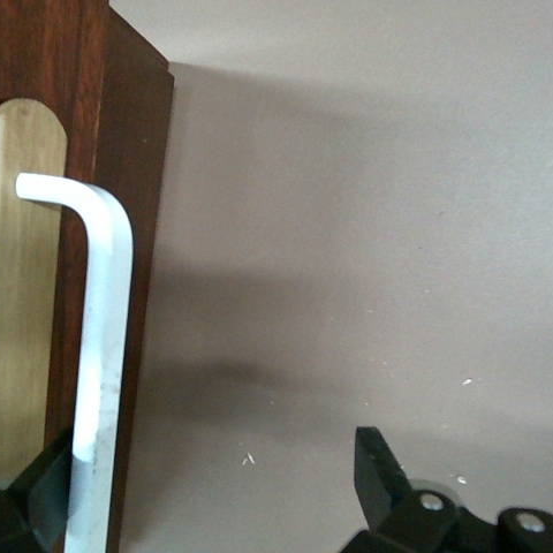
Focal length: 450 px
**Which direction along each gripper axis, and how far, to get the fingertips on the brass plate seen at <19, 334> (mm)? Answer in a sentence.**
Reaching the brass plate seen at <19, 334> means the fingers travel 72 mm to the left, 44 mm up and 3 mm back.

